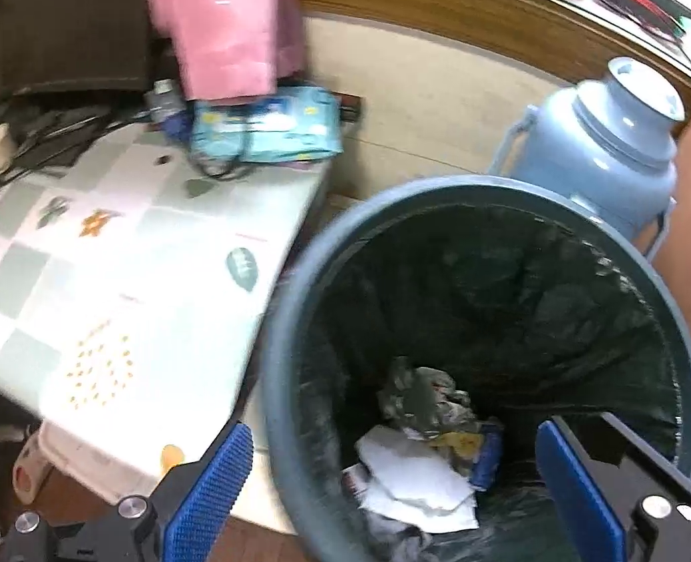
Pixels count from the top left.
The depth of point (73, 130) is 0.506 m.
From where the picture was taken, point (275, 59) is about 0.405 m away.
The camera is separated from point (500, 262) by 0.287 m.
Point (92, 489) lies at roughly 0.449 m from the camera.
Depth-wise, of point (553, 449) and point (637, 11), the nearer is point (553, 449).
